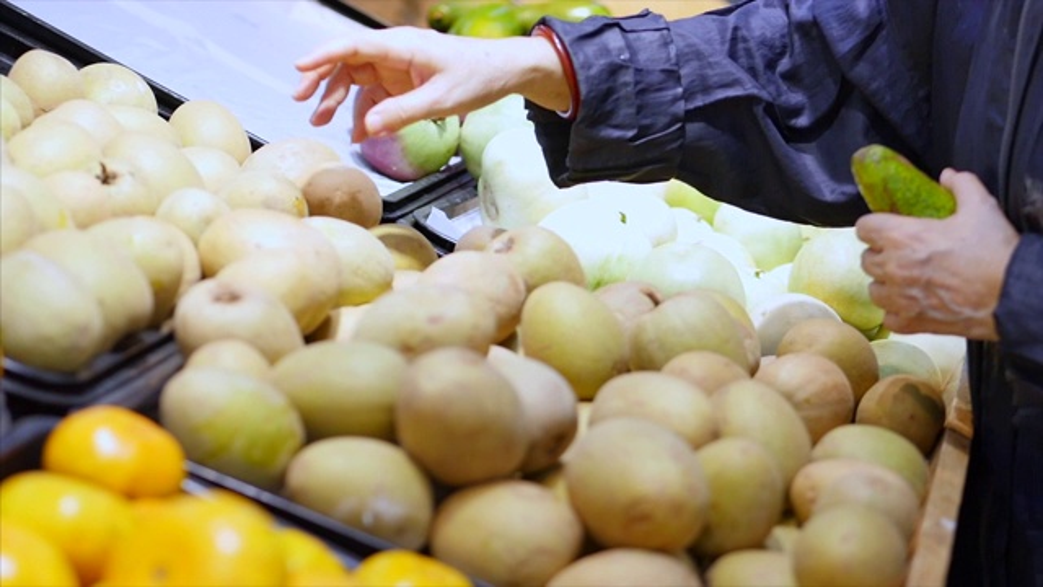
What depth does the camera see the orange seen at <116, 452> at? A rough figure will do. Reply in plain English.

Roughly 868 millimetres from the viewpoint.

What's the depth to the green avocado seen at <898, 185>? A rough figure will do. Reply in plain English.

The camera is 1046 millimetres from the green avocado seen at <898, 185>.

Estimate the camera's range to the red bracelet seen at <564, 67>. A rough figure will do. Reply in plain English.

Looks like 1175 millimetres.

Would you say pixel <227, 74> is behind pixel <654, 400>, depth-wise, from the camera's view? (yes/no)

yes

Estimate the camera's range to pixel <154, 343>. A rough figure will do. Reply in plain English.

Looks like 959 millimetres.

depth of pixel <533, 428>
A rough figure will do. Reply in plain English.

Roughly 921 millimetres from the viewpoint.

